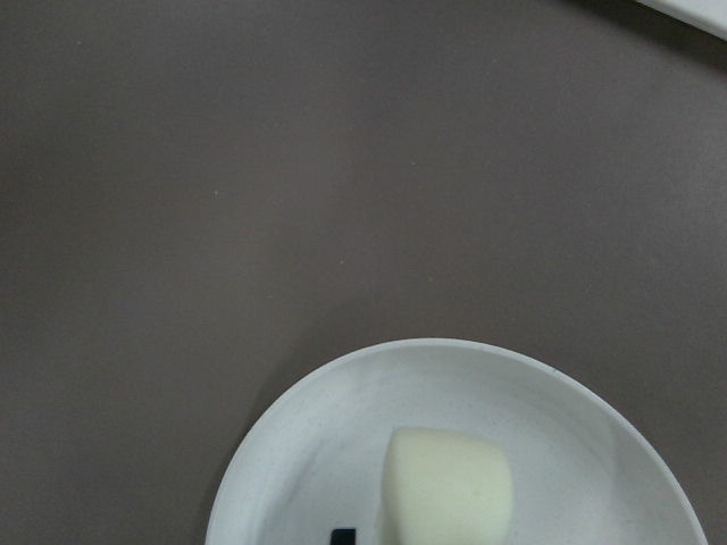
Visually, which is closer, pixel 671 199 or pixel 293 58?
pixel 671 199

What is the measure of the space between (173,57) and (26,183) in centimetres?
11.1

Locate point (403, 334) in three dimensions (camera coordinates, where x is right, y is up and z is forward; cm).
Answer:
(1.8, -3.0, 24.6)

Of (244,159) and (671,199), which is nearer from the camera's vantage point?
(671,199)

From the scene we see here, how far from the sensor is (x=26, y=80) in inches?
12.24

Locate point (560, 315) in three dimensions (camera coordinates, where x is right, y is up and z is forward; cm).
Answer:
(8.7, -2.0, 23.3)

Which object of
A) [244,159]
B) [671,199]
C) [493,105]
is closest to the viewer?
[671,199]

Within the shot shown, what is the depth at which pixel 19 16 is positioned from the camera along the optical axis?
31.9 centimetres

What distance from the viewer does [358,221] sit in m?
0.258

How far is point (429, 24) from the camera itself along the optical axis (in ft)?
0.867

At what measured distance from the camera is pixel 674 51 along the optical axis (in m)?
0.238

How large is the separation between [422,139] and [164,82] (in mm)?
149

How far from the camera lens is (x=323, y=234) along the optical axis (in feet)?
0.854

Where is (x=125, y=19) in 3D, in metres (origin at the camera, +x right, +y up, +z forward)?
(-0.138, 0.145, 0.303)

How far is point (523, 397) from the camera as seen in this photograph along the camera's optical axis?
217 mm

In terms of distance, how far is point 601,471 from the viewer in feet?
0.684

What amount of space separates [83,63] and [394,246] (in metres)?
0.215

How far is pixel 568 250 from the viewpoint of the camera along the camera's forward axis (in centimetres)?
23.6

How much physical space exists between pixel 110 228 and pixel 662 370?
0.916ft

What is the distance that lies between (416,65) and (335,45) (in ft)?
0.146

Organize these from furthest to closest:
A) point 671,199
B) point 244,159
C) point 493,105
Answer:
point 244,159 > point 493,105 > point 671,199

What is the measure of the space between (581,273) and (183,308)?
0.194 meters
